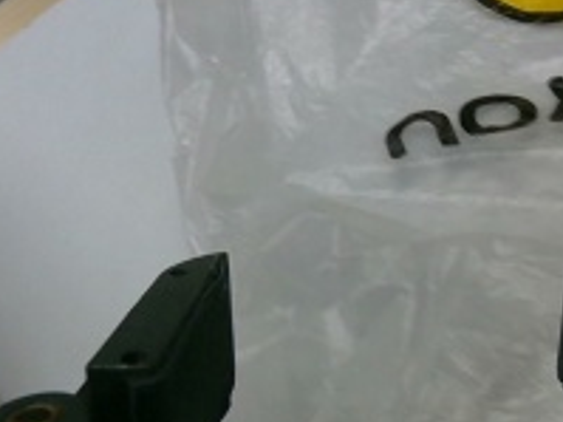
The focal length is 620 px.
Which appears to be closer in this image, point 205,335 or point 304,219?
point 205,335

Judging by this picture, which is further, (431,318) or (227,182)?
(227,182)

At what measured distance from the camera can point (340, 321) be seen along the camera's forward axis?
0.192 metres

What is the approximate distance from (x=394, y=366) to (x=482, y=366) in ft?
0.084

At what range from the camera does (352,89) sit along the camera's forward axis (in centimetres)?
25.2

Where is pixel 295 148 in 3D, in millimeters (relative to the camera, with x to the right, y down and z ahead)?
(6, -24, 243)

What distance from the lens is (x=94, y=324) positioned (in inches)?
8.95

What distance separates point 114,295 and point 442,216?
12.2 cm

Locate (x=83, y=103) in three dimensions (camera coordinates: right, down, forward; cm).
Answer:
(-9.4, -5.1, 31.2)

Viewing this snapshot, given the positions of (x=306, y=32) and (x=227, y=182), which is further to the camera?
(x=306, y=32)

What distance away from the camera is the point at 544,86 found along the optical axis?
0.719 ft

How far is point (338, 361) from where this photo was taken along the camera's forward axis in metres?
0.185

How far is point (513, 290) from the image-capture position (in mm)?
177

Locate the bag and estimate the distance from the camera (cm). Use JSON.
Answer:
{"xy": [411, 199], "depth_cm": 21.0}

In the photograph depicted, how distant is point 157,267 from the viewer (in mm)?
233

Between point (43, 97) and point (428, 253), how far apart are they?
22.2cm

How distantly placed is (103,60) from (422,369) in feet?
0.770

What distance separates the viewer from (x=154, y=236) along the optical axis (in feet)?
0.794
